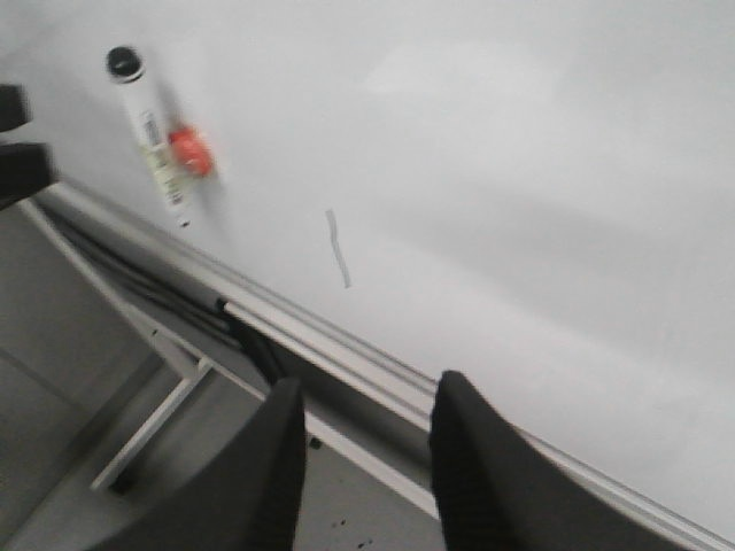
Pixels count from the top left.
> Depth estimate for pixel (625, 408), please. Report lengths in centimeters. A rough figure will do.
25
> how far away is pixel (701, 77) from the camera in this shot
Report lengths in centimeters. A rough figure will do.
13
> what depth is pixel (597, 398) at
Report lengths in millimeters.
261
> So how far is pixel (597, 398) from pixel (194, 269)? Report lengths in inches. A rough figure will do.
15
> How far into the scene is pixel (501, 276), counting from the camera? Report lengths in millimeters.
235
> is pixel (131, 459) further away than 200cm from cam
no
